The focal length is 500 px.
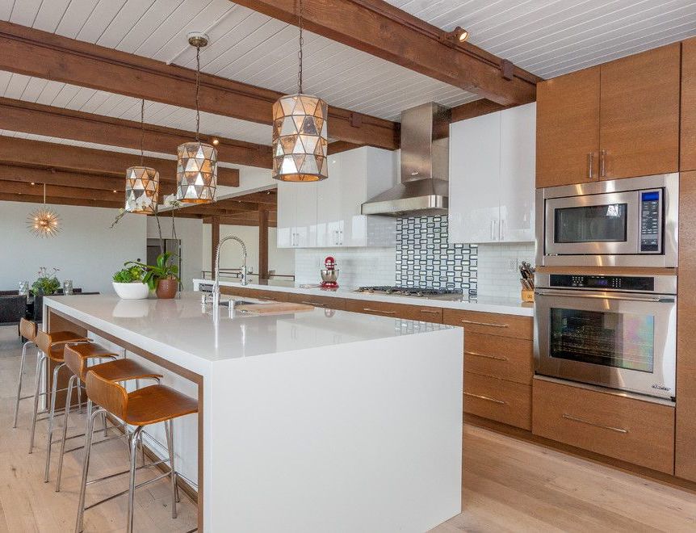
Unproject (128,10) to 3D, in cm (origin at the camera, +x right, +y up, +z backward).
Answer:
(-119, 140, -271)

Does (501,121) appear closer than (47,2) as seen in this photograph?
No

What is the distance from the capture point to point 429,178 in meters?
4.43

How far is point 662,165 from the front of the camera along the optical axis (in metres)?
2.65

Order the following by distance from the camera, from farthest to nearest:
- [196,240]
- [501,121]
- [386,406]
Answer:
[196,240]
[501,121]
[386,406]

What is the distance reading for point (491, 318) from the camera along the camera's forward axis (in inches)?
136

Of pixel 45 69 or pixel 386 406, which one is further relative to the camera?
pixel 45 69

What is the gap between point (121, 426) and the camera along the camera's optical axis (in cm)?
348

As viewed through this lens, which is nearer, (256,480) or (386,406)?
(256,480)

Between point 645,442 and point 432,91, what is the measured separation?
2.87m

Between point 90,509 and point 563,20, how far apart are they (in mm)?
3511

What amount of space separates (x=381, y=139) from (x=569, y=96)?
2098 mm

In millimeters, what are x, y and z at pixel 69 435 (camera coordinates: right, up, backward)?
(-1858, -1130, -3328)

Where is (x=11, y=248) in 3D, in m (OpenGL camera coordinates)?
(-6.97, 0.38, -10.33)

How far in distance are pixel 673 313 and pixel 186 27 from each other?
3144mm

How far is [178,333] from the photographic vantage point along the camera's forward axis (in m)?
2.03

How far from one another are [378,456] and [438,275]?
290 centimetres

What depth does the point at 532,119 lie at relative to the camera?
11.7 feet

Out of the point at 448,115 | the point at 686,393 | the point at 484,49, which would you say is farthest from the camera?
the point at 448,115

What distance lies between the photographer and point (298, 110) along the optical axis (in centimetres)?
230

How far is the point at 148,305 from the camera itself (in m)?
3.17

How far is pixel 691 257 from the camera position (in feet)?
8.48

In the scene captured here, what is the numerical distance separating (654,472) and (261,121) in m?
3.56
